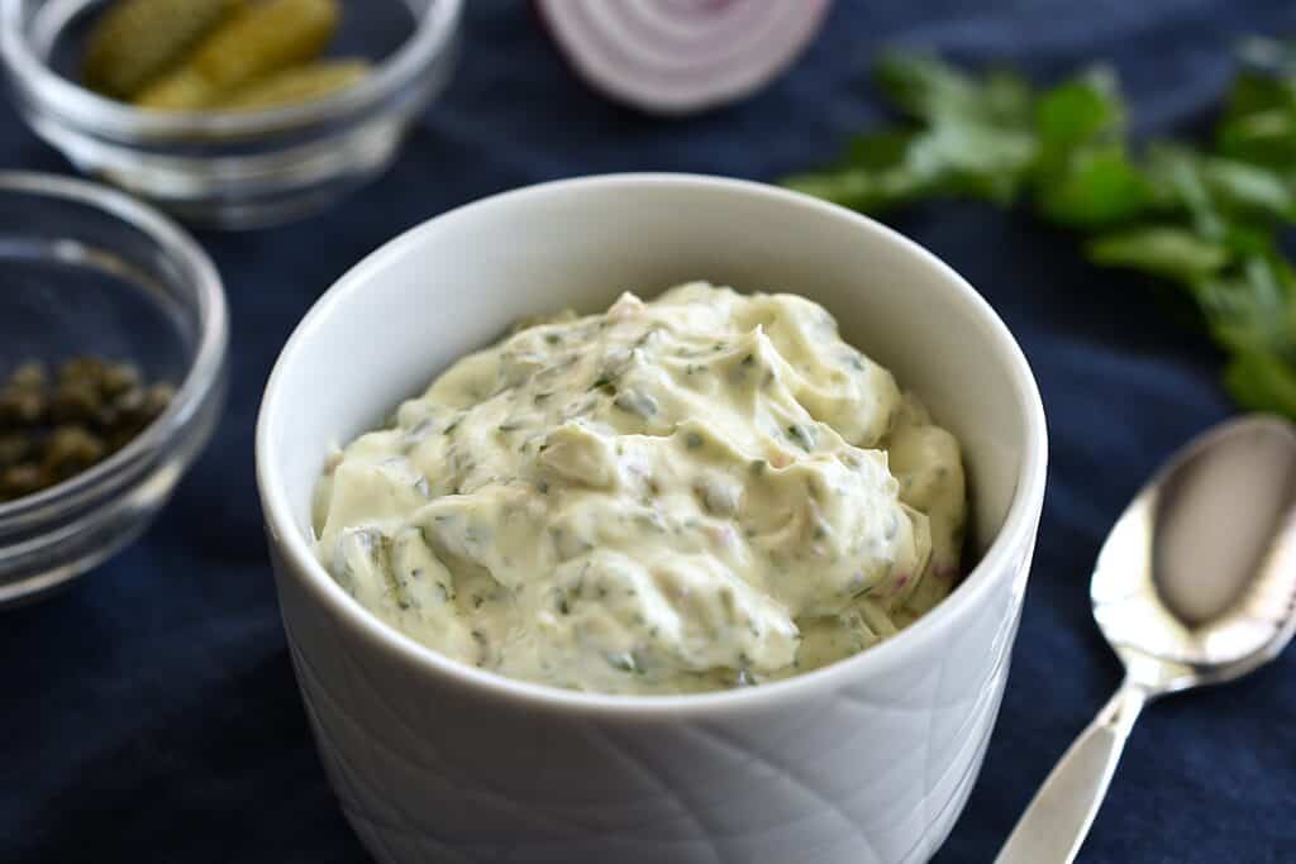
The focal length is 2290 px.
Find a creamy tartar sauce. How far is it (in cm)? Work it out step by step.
Pixel: (652, 500)
Edge pixels: (315, 521), (963, 480)
Apparent size = √((963 - 315)² + (521 - 480)²) = 649 px
Physical size ≈ 9.0 cm
Depth = focal length × physical size / apparent size = 2290 × 9.0 / 649 = 31.8 cm
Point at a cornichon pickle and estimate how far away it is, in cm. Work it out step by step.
Pixel: (298, 85)
Edge pixels: (215, 106), (368, 65)
Apparent size = √((368 - 215)² + (106 - 65)²) = 158 px
Physical size ≈ 3.5 cm
Depth = focal length × physical size / apparent size = 2290 × 3.5 / 158 = 50.7 cm
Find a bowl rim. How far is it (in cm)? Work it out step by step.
Pixel: (651, 705)
Edge pixels: (262, 485), (1039, 478)
Apparent size = √((1039 - 262)² + (485 - 478)²) = 777 px
Physical size ≈ 10.2 cm
Depth = focal length × physical size / apparent size = 2290 × 10.2 / 777 = 30.1 cm
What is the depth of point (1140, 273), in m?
0.48
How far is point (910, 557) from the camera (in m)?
0.32
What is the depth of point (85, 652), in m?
0.39
